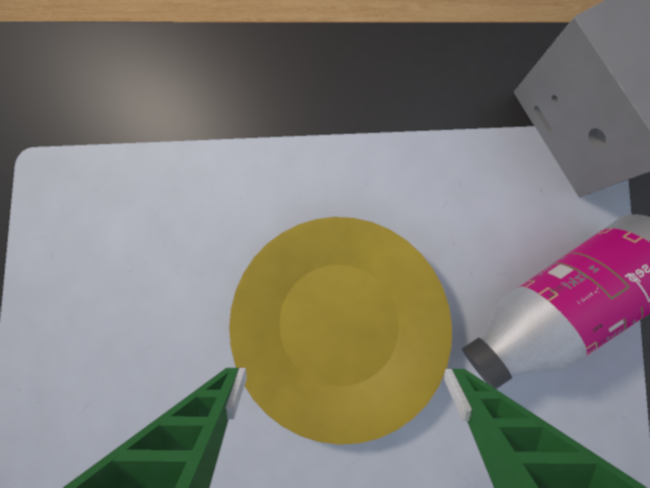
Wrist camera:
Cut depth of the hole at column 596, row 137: 0.5 centimetres
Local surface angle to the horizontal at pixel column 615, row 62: 0°
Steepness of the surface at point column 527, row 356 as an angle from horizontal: 28°
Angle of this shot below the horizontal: 82°
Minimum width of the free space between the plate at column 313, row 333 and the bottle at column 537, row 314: 0.6 centimetres
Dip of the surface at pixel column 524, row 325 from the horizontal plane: 41°
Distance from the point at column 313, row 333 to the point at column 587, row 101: 23.0 centimetres
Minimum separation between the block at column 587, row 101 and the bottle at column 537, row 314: 2.1 centimetres
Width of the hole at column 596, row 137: 1.3 centimetres
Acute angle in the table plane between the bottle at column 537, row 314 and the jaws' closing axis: 35°
